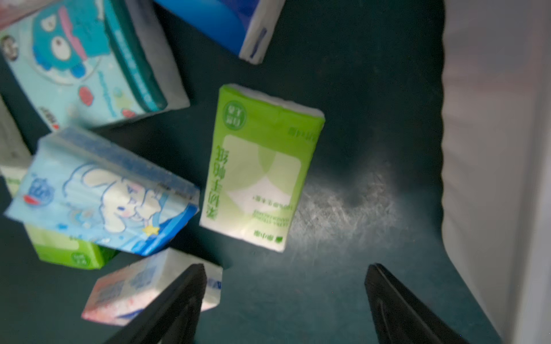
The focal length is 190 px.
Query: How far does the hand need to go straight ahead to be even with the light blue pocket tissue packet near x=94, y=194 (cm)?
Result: 2.3
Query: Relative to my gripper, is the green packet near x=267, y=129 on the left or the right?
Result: left
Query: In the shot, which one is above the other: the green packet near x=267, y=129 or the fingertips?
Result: the green packet near x=267, y=129
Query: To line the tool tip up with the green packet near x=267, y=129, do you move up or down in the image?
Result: up
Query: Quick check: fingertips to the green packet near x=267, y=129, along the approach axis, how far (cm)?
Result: 2.8
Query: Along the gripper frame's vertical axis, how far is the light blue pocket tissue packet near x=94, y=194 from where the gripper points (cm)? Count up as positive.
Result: 3.2
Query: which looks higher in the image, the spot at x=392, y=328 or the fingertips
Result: the fingertips
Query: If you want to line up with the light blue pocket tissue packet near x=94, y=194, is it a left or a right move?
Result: left
